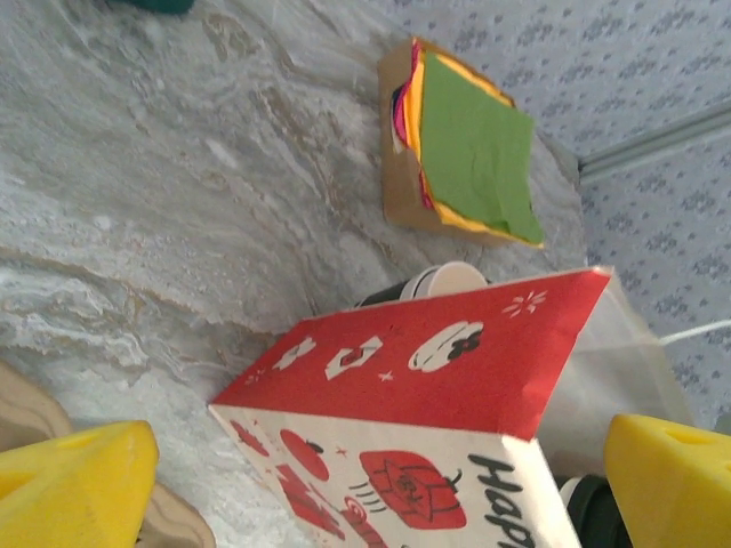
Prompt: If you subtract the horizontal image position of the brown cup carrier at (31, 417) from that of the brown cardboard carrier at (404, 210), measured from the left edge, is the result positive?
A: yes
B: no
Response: A

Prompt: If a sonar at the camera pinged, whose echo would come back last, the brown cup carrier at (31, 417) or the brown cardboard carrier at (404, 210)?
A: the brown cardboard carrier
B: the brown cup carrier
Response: A

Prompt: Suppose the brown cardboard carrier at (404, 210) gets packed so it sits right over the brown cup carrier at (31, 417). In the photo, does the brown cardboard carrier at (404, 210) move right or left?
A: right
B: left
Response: B

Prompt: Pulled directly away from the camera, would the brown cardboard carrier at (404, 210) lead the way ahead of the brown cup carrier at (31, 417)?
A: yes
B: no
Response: A

